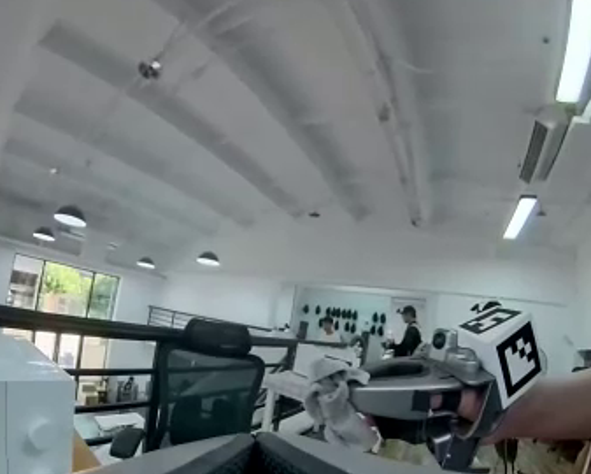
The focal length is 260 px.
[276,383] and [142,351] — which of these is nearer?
[276,383]

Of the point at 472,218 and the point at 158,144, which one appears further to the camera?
the point at 472,218

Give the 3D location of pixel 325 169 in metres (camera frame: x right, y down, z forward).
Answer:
(0.477, -1.078, 4.321)

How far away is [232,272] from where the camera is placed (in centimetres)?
604.3

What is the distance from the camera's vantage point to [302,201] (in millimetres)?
5797

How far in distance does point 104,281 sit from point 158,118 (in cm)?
414.5

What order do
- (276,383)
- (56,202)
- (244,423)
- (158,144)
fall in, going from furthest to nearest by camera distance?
(56,202), (158,144), (276,383), (244,423)

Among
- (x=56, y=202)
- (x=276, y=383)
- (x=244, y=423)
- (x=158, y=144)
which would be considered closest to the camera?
(x=244, y=423)

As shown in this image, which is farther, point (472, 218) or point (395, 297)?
point (395, 297)

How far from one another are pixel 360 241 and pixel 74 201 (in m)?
6.373

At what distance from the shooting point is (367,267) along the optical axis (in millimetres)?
5512

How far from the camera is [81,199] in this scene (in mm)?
4807

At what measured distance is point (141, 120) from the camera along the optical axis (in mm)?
3522

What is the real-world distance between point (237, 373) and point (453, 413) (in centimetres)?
121.0

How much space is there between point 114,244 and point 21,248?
2.473 m

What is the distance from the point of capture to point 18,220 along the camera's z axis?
4.511m

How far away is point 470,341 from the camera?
0.706 ft

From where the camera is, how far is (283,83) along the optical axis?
9.955 ft

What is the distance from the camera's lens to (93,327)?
0.884 m

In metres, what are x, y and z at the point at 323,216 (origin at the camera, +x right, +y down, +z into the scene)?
(0.633, -0.461, 6.131)

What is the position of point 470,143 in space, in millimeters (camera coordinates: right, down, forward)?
(2220, -1263, 3186)

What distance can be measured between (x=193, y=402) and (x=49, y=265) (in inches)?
259.11

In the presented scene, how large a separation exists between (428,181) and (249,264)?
159.70 inches
